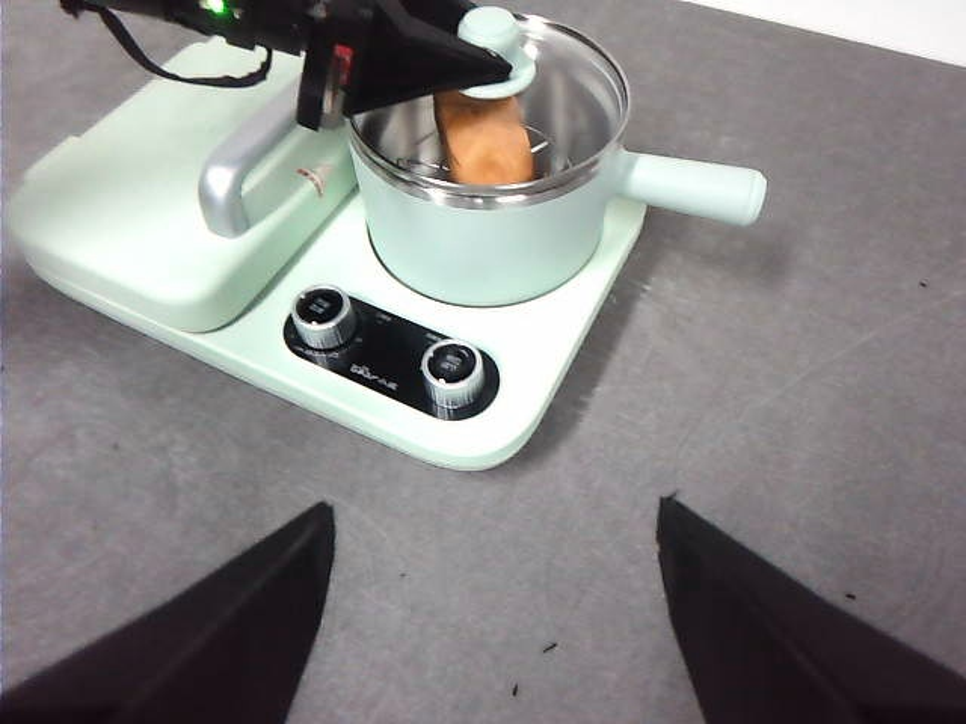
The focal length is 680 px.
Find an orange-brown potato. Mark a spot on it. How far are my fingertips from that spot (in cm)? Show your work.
Where the fingertips would meet: pixel (500, 522), depth ~ 12.3 cm
Orange-brown potato: pixel (485, 134), depth ~ 37.3 cm
Ahead = object depth - fingertip depth = 37.3 - 12.3 = 25.0 cm
Right of the fingertips ~ -0.6 cm
Down from the fingertips ~ -15.3 cm
Straight-line distance = sqrt(ahead**2 + right**2 + down**2) = sqrt(25.0**2 + (-0.6)**2 + (-15.3)**2) = 29.3 cm
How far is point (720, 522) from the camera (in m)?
0.391
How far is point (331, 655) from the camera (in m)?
0.352
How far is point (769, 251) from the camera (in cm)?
50.4
